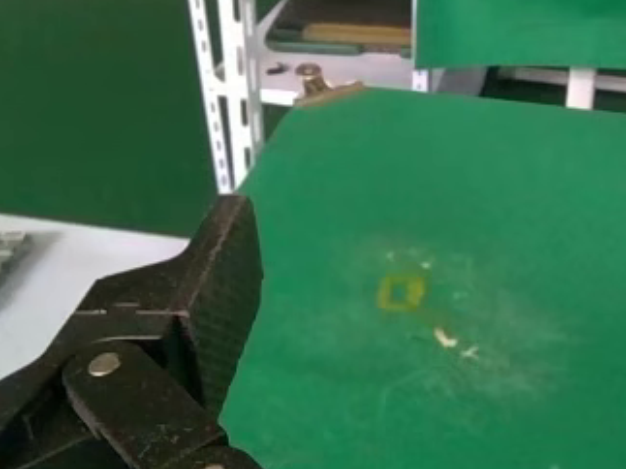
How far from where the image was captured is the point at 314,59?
5.611 feet

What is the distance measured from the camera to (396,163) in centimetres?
69.7

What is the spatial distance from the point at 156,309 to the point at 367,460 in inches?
14.94

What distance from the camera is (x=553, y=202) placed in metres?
0.647

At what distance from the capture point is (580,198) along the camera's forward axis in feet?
2.136

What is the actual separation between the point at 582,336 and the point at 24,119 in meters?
1.987

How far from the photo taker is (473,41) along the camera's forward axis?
129.5 centimetres

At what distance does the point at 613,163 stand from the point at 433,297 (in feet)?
0.733

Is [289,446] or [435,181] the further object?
[435,181]

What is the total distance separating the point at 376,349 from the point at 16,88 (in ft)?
6.790

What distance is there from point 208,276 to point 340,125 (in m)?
0.620

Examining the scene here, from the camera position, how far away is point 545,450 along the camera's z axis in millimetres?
479

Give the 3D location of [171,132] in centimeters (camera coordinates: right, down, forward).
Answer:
(-34.3, -25.8, 218.9)

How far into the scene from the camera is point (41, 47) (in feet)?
8.415

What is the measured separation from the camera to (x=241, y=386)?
53.3 cm

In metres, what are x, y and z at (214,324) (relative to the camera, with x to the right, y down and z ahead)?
(-0.014, 0.014, 0.136)

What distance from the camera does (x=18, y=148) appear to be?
7.146 feet

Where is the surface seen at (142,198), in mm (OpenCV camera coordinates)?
(-373, -85, 1999)

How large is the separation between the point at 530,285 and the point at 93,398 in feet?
1.651
